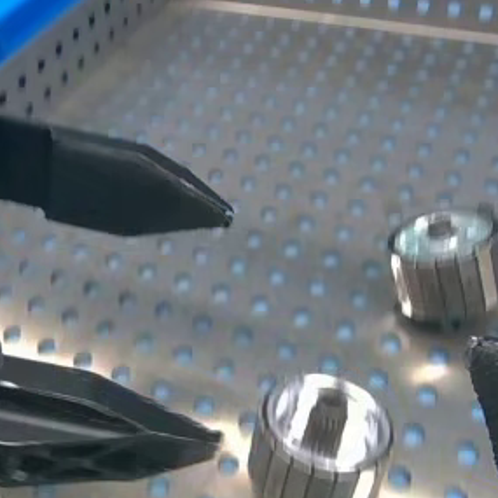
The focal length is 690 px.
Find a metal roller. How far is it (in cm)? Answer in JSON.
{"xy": [322, 439], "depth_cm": 18.5}
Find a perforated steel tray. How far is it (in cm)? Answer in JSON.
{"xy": [352, 109], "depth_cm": 35.4}
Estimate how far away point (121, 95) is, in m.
0.391
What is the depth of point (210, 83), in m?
0.389
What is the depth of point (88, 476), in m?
0.167
